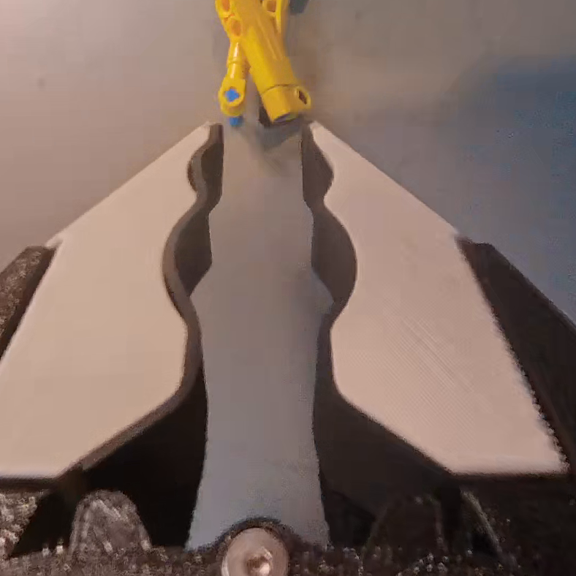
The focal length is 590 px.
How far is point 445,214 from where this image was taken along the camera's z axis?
175mm

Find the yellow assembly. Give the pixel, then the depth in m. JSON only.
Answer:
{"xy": [259, 41], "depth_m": 0.156}

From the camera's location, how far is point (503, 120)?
0.18 metres

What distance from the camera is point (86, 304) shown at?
0.09 m

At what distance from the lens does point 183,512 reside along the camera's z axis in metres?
0.17

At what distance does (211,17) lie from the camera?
178 millimetres
